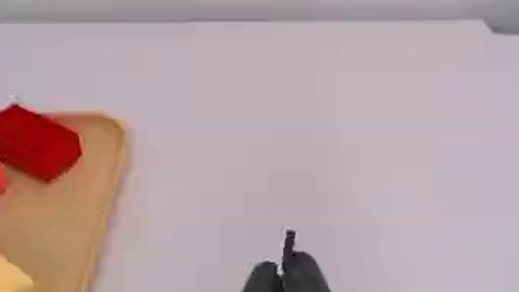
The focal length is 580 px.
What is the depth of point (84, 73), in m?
0.489
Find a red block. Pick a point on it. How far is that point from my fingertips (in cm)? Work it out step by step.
Where the fingertips would meet: at (284, 288), depth ~ 9.5 cm
Red block: at (24, 139), depth ~ 37.6 cm
Forward = object depth - fingertip depth = 37.6 - 9.5 = 28.1 cm
Right of the fingertips ~ -16.7 cm
Down from the fingertips ~ 0.6 cm
Distance = sqrt(forward**2 + right**2 + down**2) = sqrt(28.1**2 + (-16.7)**2 + 0.6**2) = 32.7 cm
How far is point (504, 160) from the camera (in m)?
0.401
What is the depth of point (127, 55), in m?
0.513
